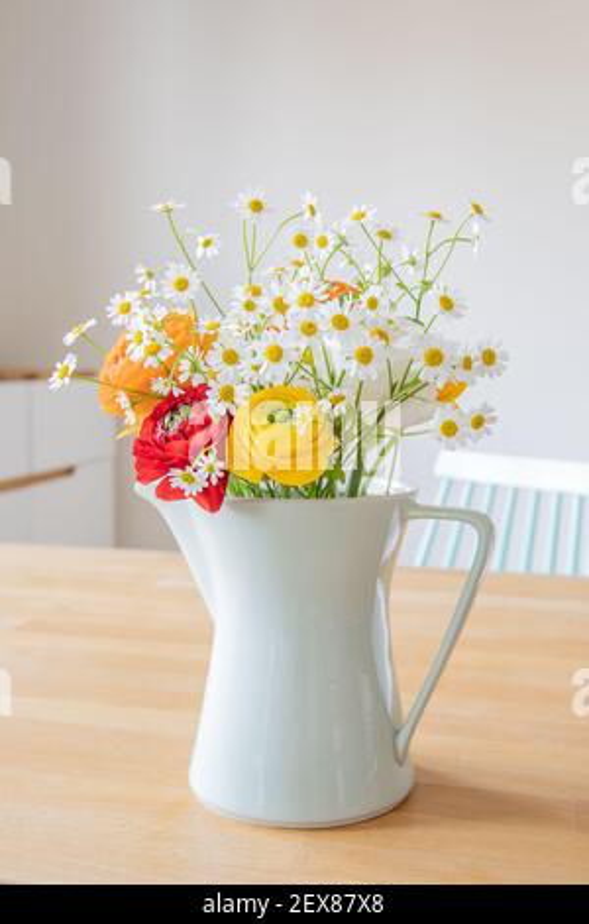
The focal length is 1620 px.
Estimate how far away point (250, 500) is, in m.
1.042
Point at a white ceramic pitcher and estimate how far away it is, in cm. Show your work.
Position in the image: (307, 655)
Opposite edges: (303, 824), (311, 502)
Size in the image = sqrt((311 - 303)^2 + (824 - 502)^2) = 322 px
Real size: about 21.2 cm
Distance from the camera = focal length * real size / size in the image = 1620 * 21.2 / 322 = 106.7 cm
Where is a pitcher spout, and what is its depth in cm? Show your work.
Position in the image: (185, 539)
Opposite edges: (150, 484), (213, 620)
Size in the image = sqrt((213 - 150)^2 + (620 - 484)^2) = 150 px
Real size: about 10.3 cm
Distance from the camera = focal length * real size / size in the image = 1620 * 10.3 / 150 = 111.2 cm
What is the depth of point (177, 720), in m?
1.285
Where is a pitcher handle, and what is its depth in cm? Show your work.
Position in the image: (458, 612)
Opposite edges: (403, 761), (468, 510)
Size in the image = sqrt((468 - 403)^2 + (761 - 510)^2) = 259 px
Real size: about 17.5 cm
Distance from the camera = focal length * real size / size in the image = 1620 * 17.5 / 259 = 109.5 cm
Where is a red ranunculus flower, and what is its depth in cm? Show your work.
Position in the image: (181, 447)
Opposite edges: (181, 394), (183, 498)
Size in the image = sqrt((183 - 181)^2 + (498 - 394)^2) = 104 px
Real size: about 6.6 cm
Distance from the camera = focal length * real size / size in the image = 1620 * 6.6 / 104 = 102.8 cm
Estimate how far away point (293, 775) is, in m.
1.059
